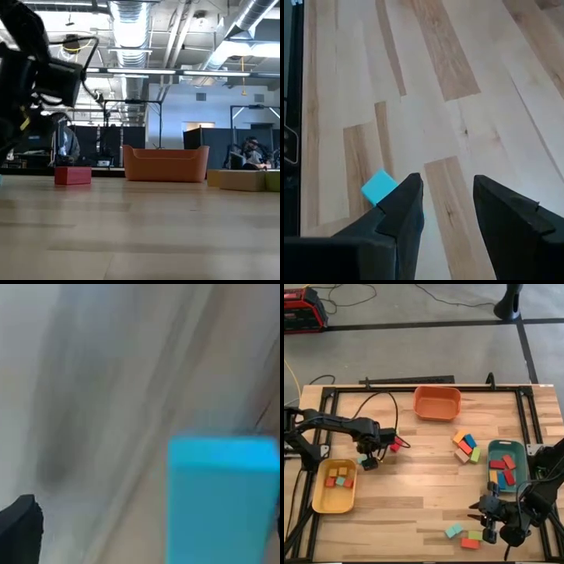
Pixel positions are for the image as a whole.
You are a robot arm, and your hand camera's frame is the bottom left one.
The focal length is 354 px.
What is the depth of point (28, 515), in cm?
9.1
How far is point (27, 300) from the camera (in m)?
0.084
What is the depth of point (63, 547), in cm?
13.2
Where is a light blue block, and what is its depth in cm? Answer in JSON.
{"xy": [221, 520], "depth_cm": 9.7}
